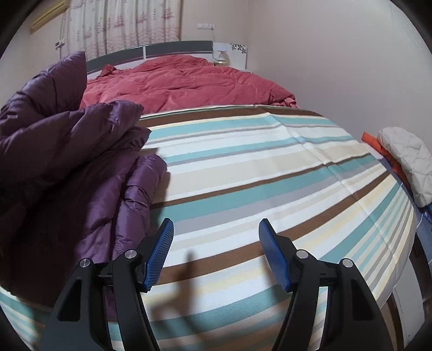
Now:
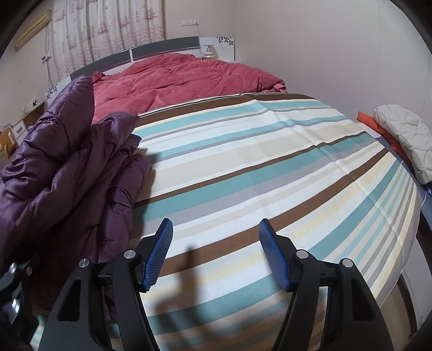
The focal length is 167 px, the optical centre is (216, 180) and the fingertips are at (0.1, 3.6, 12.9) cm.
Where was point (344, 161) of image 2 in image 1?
[349, 181]
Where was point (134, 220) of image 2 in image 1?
[150, 222]
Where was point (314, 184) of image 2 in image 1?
[322, 201]
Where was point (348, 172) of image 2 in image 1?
[352, 192]
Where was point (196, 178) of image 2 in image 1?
[213, 185]
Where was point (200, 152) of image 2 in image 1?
[216, 160]
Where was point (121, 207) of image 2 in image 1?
[139, 207]
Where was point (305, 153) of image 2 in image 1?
[315, 171]
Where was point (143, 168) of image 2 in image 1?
[159, 169]
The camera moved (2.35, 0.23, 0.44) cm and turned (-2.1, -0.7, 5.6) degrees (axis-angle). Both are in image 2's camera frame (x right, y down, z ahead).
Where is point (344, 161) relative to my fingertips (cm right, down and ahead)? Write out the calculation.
Match in image 1: (349, 181)
Lens distortion: too large to triangulate
Depth by eye ≈ 22.0 cm
Right of the camera ≈ 21.9 cm
Down from the camera ≈ -3.1 cm
Offset = (right, down, depth) - fingertips = (21.9, -3.1, 22.0) - (0.1, 3.6, 12.9) = (21.8, -6.7, 9.1) cm
If I closed now, would that point be between the fingertips? no
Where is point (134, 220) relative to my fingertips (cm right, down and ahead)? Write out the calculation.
Match in image 1: (150, 222)
Lens distortion: too large to triangulate
Depth by eye ≈ 16.2 cm
Right of the camera ≈ -8.9 cm
Down from the camera ≈ 4.4 cm
Offset = (right, down, depth) - fingertips = (-8.9, 4.4, 16.2) - (0.1, 3.6, 12.9) = (-9.0, 0.8, 3.3) cm
If I closed now, would that point be between the fingertips? no
